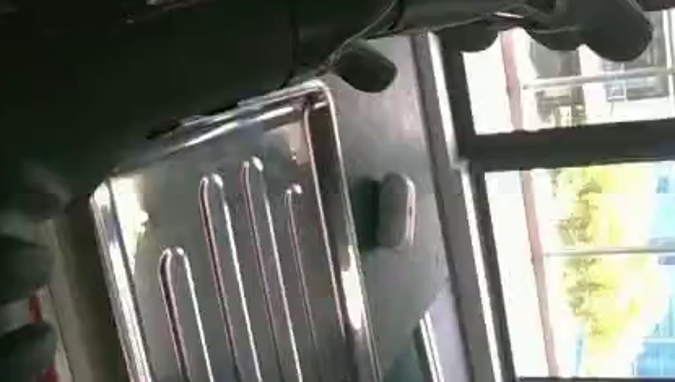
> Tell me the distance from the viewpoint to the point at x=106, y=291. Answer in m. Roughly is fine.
0.31
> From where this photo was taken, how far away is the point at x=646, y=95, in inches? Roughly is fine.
80
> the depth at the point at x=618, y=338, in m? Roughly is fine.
2.32
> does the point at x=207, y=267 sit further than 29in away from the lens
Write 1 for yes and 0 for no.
0
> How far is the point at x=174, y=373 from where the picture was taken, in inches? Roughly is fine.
14
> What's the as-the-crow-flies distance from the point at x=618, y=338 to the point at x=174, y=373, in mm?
2269
